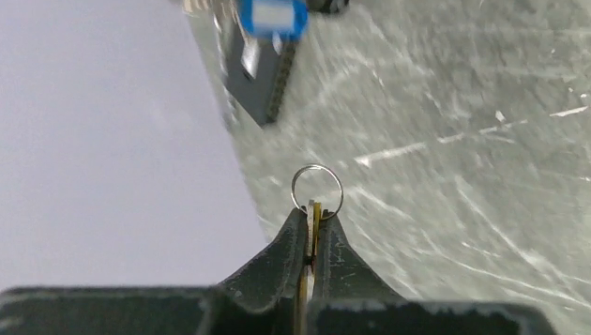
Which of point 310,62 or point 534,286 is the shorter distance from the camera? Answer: point 534,286
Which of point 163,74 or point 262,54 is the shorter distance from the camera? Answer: point 262,54
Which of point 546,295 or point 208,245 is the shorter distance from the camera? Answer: point 546,295
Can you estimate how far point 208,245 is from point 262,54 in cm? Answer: around 30.7 cm
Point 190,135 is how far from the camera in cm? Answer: around 64.5 cm
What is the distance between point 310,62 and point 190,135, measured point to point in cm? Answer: around 26.5 cm
